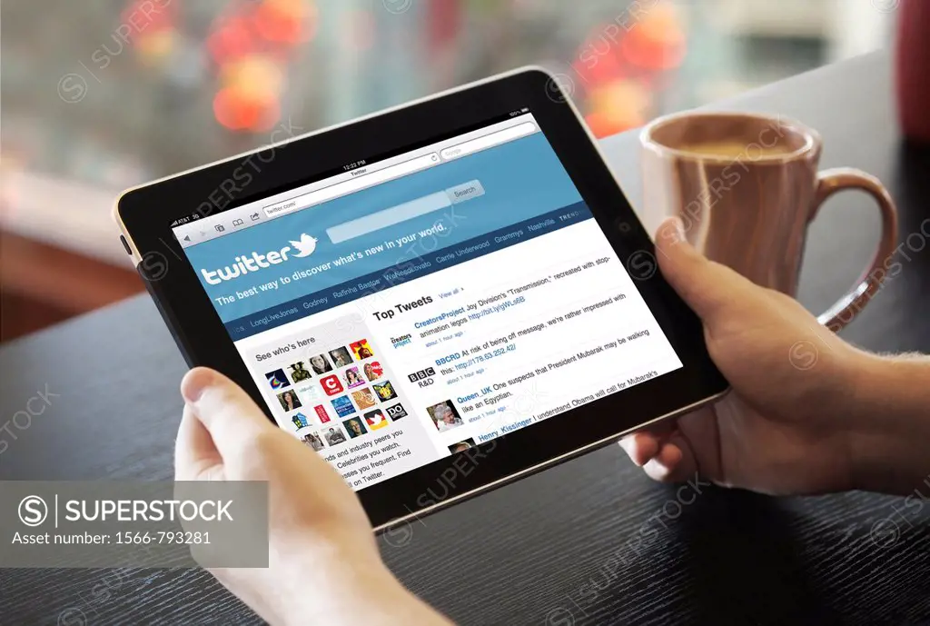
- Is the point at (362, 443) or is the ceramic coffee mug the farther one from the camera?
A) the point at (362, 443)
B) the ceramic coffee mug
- B
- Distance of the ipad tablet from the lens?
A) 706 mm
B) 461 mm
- A
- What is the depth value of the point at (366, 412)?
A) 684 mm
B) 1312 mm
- A
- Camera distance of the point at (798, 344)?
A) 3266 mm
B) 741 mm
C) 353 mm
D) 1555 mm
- B
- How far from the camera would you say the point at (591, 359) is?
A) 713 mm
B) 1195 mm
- A
